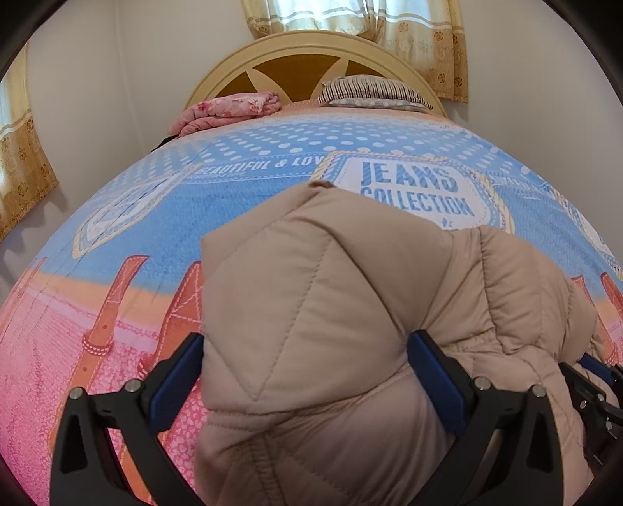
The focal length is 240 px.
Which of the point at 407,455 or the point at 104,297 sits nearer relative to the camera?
the point at 407,455

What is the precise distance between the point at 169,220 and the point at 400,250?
0.332 m

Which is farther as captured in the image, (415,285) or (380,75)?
(380,75)

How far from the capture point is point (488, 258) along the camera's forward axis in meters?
0.097

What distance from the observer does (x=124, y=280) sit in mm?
229

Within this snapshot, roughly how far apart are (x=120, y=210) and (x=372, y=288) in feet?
1.761

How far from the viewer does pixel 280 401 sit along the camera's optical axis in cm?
7.1

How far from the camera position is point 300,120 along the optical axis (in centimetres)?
77.8

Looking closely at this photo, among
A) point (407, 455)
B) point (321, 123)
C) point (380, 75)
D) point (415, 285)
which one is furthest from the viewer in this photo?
point (380, 75)

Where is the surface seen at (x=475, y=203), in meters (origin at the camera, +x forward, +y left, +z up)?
(0.284, -0.260, 0.093)

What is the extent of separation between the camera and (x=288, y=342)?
0.262 feet

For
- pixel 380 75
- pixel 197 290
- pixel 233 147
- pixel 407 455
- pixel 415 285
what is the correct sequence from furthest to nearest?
pixel 380 75, pixel 233 147, pixel 197 290, pixel 415 285, pixel 407 455

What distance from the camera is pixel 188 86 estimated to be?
1.238 metres

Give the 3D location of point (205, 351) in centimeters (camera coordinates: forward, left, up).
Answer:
(9.0, 4.2, -3.7)

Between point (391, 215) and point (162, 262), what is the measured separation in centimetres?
25.0

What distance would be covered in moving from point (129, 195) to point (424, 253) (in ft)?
2.041

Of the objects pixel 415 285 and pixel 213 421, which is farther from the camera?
pixel 415 285

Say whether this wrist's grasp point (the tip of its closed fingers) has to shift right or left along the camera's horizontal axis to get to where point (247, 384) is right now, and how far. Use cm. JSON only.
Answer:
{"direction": "left", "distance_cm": 1.9}

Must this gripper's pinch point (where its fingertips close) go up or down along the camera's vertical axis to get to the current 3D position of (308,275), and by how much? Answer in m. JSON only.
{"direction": "up", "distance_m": 0.031}

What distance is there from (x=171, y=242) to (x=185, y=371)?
0.238 m

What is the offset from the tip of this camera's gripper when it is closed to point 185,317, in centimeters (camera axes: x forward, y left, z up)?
(5.8, 10.4, -1.1)

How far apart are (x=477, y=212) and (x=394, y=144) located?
303mm

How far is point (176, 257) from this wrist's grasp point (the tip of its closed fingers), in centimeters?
19.5

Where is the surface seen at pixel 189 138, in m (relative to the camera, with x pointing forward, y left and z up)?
(0.856, 0.504, 0.554)

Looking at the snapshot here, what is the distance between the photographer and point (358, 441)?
2.75 inches

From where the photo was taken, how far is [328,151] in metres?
0.459

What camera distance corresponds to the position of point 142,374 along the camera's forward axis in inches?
5.92
